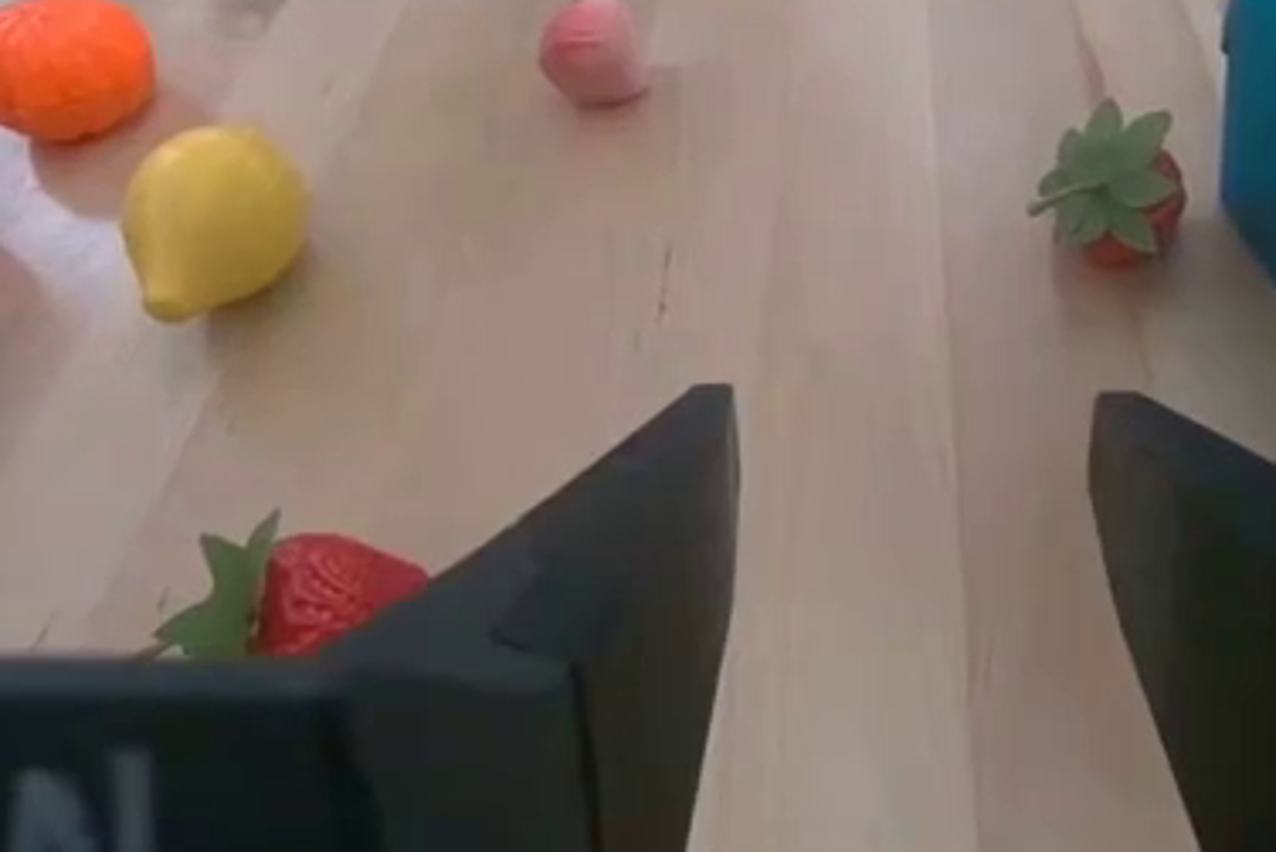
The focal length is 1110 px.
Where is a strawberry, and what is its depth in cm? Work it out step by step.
Pixel: (1114, 188)
Opposite edges: (1084, 254), (1151, 113)
Apparent span = √((1151 - 1084)² + (254 - 113)²) = 156 px
Real span ≈ 3.9 cm
Depth = focal length · real span / apparent span = 1110 · 3.9 / 156 = 27.8 cm
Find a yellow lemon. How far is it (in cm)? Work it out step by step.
Pixel: (215, 205)
Opposite edges: (185, 132), (240, 296)
Apparent span = √((240 - 185)² + (296 - 132)²) = 173 px
Real span ≈ 4.5 cm
Depth = focal length · real span / apparent span = 1110 · 4.5 / 173 = 28.9 cm
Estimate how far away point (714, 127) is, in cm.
34.2
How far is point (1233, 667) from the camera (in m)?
0.08
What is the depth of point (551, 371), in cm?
28.0
